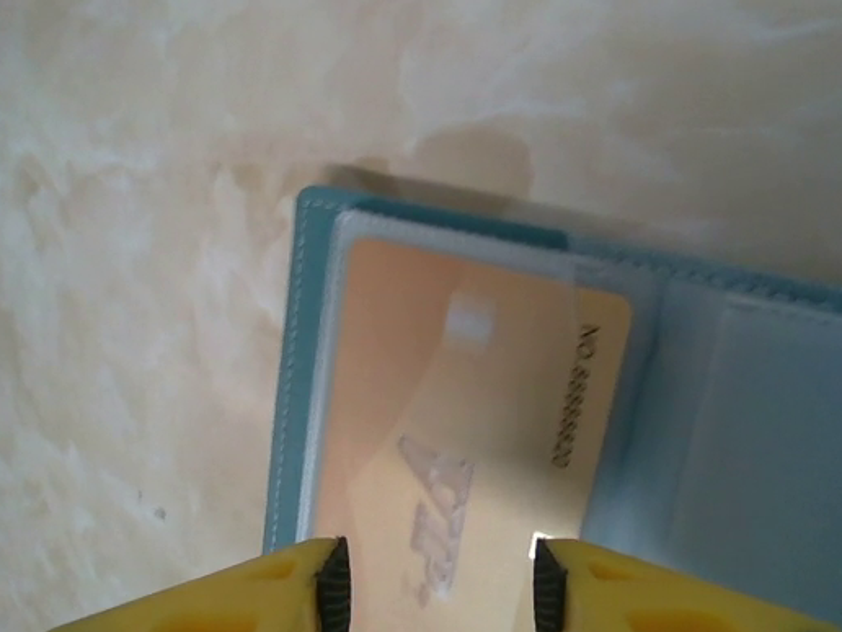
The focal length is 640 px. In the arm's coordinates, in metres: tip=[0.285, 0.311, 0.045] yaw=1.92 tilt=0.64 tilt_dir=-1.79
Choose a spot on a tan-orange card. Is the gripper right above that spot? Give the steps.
Tan-orange card: pixel (457, 417)
Going straight down, the gripper lands at: (514, 511)
Gap right in the image ≈ -0.011 m
Gap up in the image ≈ 0.016 m
Image right, in the arm's axes = (cos(yaw), sin(yaw)) = (cos(1.92), sin(1.92)) = (-0.342, 0.940)
Image up, in the arm's axes = (-sin(yaw), cos(yaw)) = (-0.940, -0.342)
Move = gap right × image right + gap up × image up = -0.011 × (-0.342, 0.940) + 0.016 × (-0.940, -0.342) = (-0.011, -0.016) m
Goal = tip + move = (0.285, 0.311) + (-0.011, -0.016) = (0.274, 0.295) m
Length of the move = √((-0.011)² + (-0.016)²) = 0.019 m
Lined up (within 0.02 m)? 0.019 < 0.02, so yes
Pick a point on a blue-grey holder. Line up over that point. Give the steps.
Blue-grey holder: pixel (798, 469)
Going straight down, the gripper lands at: (514, 511)
Gap right in the image ≈ 0.043 m
Gap up in the image ≈ 0.015 m
Image right, in the arm's axes = (cos(yaw), sin(yaw)) = (cos(1.92), sin(1.92)) = (-0.342, 0.940)
Image up, in the arm's axes = (-sin(yaw), cos(yaw)) = (-0.940, -0.342)
Move = gap right × image right + gap up × image up = 0.043 × (-0.342, 0.940) + 0.015 × (-0.940, -0.342) = (-0.029, 0.035) m
Goal = tip + move = (0.285, 0.311) + (-0.029, 0.035) = (0.256, 0.346) m
Length of the move = √((-0.029)² + 0.035²) = 0.045 m
Lined up before the move (within 0.02 m)? 0.045 ≥ 0.02, so no
